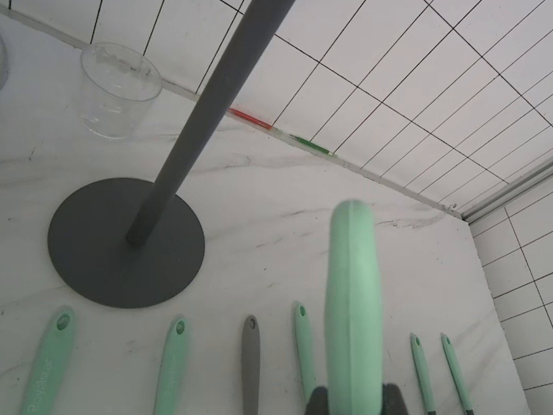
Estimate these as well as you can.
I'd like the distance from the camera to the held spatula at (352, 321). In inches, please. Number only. 2.6
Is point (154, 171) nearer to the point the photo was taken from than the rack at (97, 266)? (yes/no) no
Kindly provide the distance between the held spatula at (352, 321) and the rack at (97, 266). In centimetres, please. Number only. 35.6
